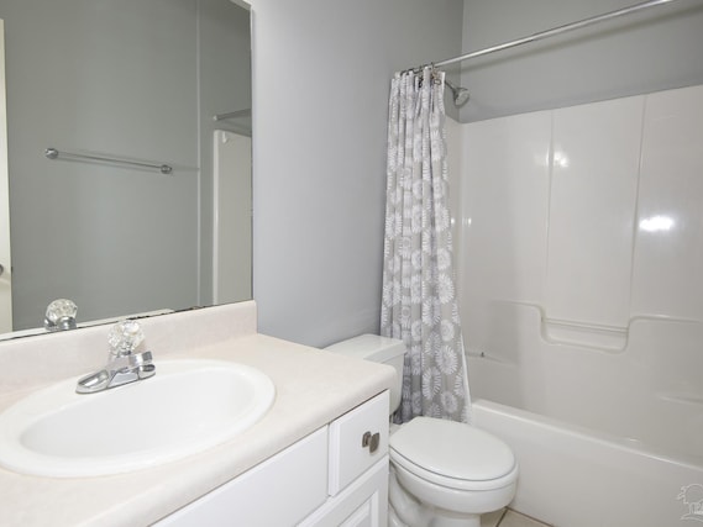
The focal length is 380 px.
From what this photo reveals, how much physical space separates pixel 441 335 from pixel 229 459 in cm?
127

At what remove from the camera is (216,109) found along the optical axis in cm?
119

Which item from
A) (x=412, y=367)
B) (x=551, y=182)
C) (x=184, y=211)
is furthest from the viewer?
(x=551, y=182)

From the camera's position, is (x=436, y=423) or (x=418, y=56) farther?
(x=418, y=56)

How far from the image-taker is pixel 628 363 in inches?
77.0

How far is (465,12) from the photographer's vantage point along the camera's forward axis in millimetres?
2527

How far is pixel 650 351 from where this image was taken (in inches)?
75.1

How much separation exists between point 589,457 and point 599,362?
863 mm

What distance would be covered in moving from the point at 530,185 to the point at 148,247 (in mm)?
2047

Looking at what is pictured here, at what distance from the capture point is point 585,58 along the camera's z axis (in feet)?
7.04

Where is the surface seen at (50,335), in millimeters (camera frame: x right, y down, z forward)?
(-659, 157, 837)

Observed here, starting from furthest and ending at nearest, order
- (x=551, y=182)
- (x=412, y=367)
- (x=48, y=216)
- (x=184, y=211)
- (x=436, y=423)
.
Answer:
(x=551, y=182) → (x=412, y=367) → (x=436, y=423) → (x=184, y=211) → (x=48, y=216)

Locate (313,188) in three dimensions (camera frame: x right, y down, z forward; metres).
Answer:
(-0.15, -0.29, 1.48)

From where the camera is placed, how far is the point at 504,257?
235 cm

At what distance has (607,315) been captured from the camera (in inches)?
80.2

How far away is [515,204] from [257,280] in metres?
1.70

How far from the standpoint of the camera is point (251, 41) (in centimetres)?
123

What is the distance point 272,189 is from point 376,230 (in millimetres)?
653

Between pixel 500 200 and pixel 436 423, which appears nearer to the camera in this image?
pixel 436 423

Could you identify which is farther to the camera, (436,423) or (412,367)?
(412,367)

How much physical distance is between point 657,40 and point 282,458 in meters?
2.61

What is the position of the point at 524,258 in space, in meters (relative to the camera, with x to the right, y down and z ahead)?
(1.04, -0.03, 2.28)

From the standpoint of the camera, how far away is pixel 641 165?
76.0 inches
